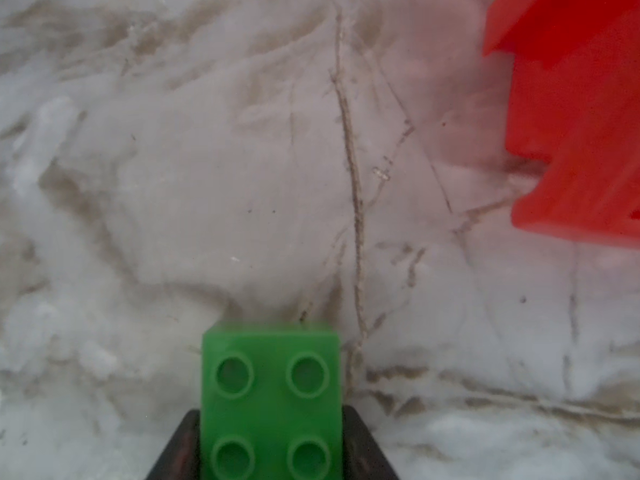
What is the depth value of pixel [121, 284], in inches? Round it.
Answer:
4 inches
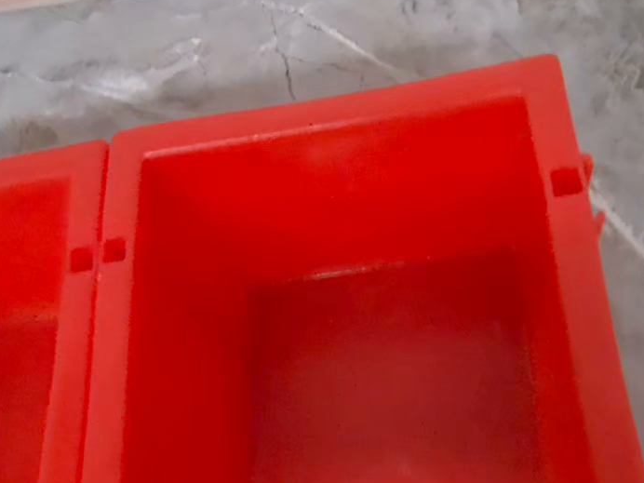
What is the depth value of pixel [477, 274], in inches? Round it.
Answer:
8 inches
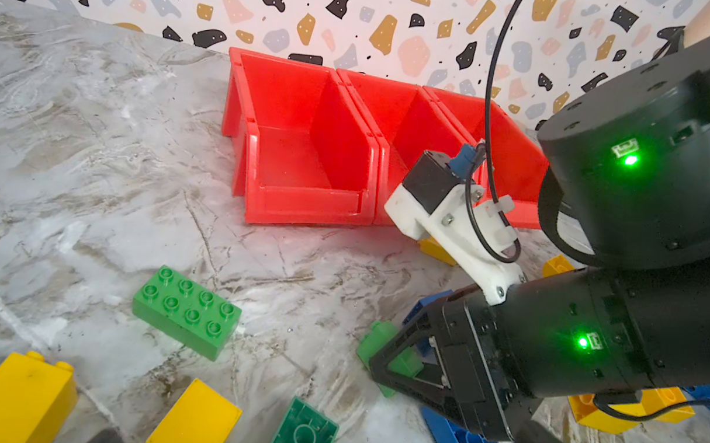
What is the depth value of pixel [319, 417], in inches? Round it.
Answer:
9 inches
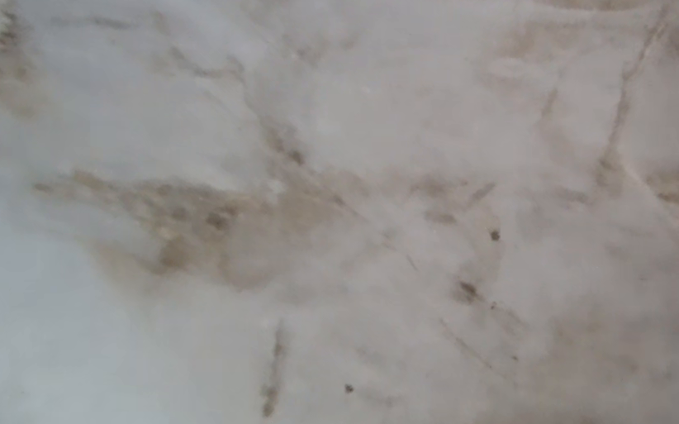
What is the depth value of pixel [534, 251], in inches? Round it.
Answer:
4 inches
